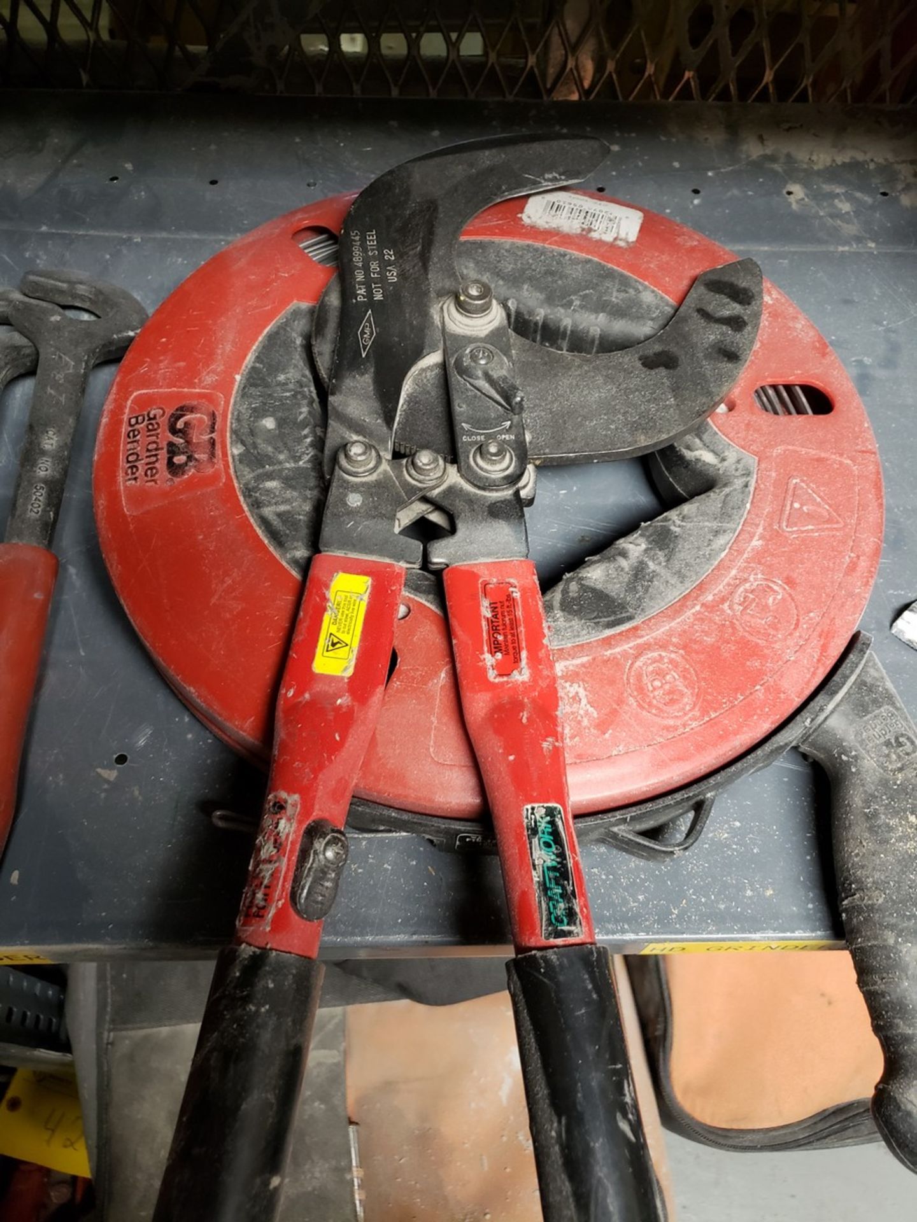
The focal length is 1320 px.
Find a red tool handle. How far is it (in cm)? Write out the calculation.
Pixel: (518, 747)
Endpoints: (484, 564), (554, 945)
Apparent size = sqrt((554 - 484)**2 + (945 - 564)**2) = 387 px
Physical size ~ 13.1 cm
Depth = focal length * physical size / apparent size = 1320 * 13.1 / 387 = 44.7 cm
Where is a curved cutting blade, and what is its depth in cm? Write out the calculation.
Pixel: (421, 265)
Endpoints: (325, 468), (511, 136)
Apparent size = sqrt((511 - 325)**2 + (468 - 136)**2) = 381 px
Physical size ~ 15.4 cm
Depth = focal length * physical size / apparent size = 1320 * 15.4 / 381 = 53.4 cm
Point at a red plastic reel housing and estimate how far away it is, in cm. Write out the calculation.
Pixel: (614, 678)
Endpoints: (94, 489), (865, 599)
Apparent size = sqrt((865 - 94)**2 + (599 - 489)**2) = 779 px
Physical size ~ 28.9 cm
Depth = focal length * physical size / apparent size = 1320 * 28.9 / 779 = 49.0 cm
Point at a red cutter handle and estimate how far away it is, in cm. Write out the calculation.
Pixel: (321, 746)
Endpoints: (273, 947), (361, 562)
Apparent size = sqrt((361 - 273)**2 + (947 - 562)**2) = 395 px
Physical size ~ 13.2 cm
Depth = focal length * physical size / apparent size = 1320 * 13.2 / 395 = 44.1 cm
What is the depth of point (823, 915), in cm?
50.3
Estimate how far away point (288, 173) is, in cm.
68.8
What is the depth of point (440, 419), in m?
0.503
